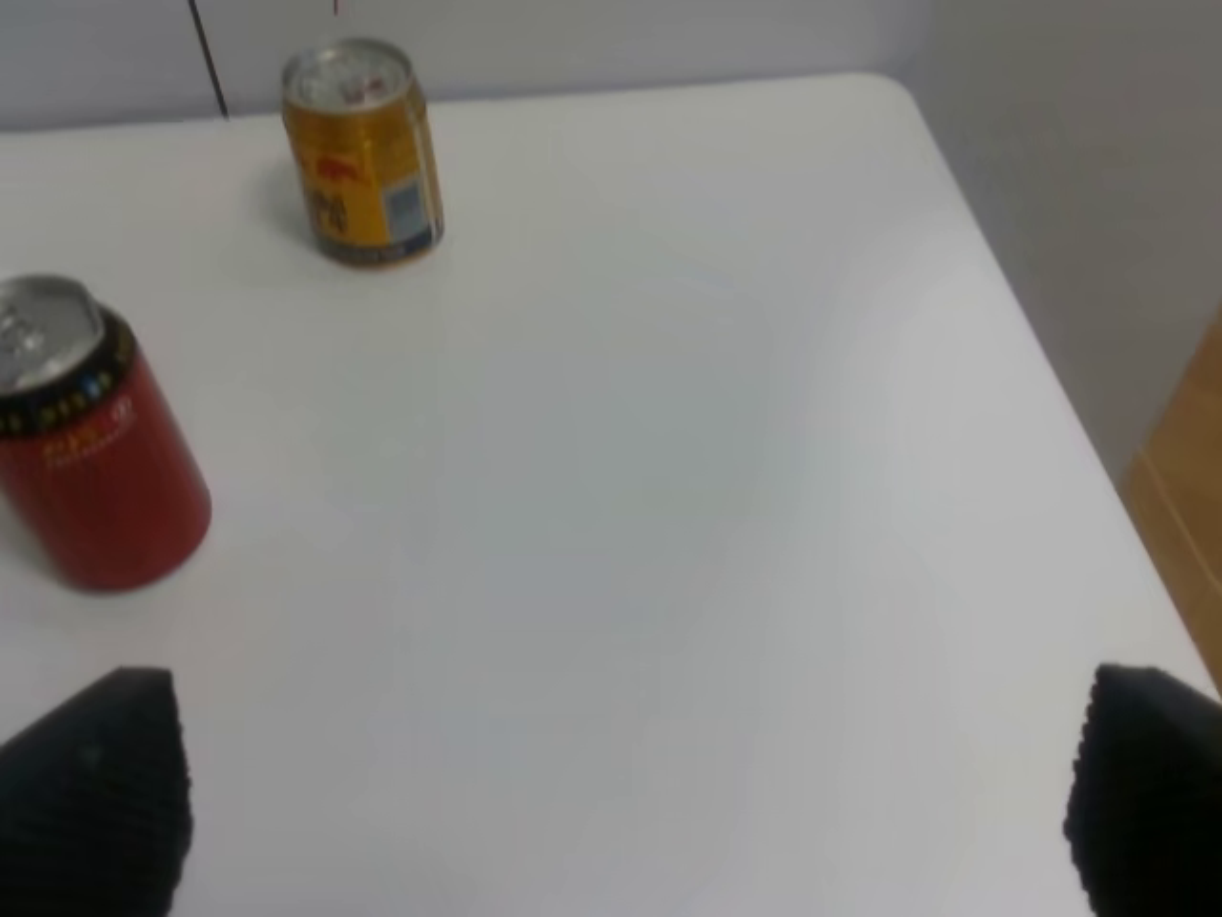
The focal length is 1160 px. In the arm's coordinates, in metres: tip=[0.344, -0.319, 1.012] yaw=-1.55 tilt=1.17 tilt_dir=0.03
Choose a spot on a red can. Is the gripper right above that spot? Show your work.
Red can: at (86, 461)
Spot straight below the gripper: below the picture
Gap right in the picture ≈ -0.173 m
Gap up in the picture ≈ 0.214 m
Picture right, in the arm's axes = (cos(yaw), sin(yaw)) = (cos(-1.55), sin(-1.55)) = (0.021, -1.000)
Picture up, in the arm's axes = (-sin(yaw), cos(yaw)) = (1.000, 0.021)
Move = gap right × picture right + gap up × picture up = -0.173 × (0.021, -1.000) + 0.214 × (1.000, 0.021) = (0.210, 0.177) m
Target = tip + move = (0.344, -0.319) + (0.210, 0.177) = (0.554, -0.142) m
Length of the move = √(0.210² + 0.177²) = 0.275 m
Lined up (within 0.02 m)? 0.275 ≥ 0.02, so no
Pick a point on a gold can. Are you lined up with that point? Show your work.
Gold can: at (365, 155)
Spot straight below the gripper: below the picture
Gap right in the picture ≈ -0.104 m
Gap up in the picture ≈ 0.397 m
Picture right, in the arm's axes = (cos(yaw), sin(yaw)) = (cos(-1.55), sin(-1.55)) = (0.021, -1.000)
Picture up, in the arm's axes = (-sin(yaw), cos(yaw)) = (1.000, 0.021)
Move = gap right × picture right + gap up × picture up = -0.104 × (0.021, -1.000) + 0.397 × (1.000, 0.021) = (0.395, 0.112) m
Target = tip + move = (0.344, -0.319) + (0.395, 0.112) = (0.739, -0.207) m
Length of the move = √(0.395² + 0.112²) = 0.411 m
Lined up (within 0.02 m)? 0.411 ≥ 0.02, so no
